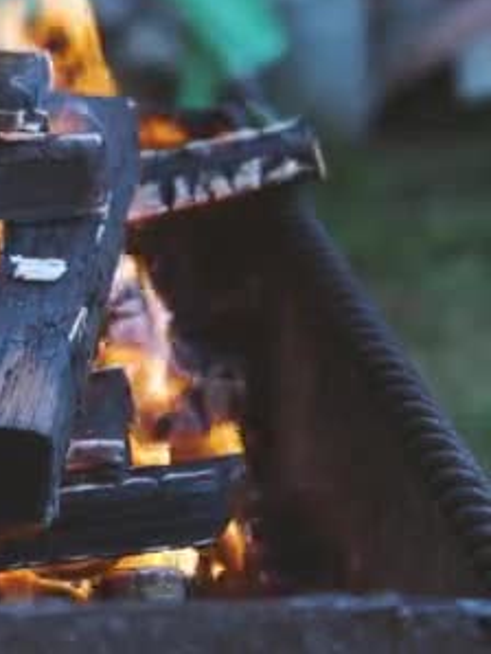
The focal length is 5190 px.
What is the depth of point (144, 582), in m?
1.455
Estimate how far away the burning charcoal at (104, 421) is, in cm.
144.7
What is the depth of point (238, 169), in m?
1.596
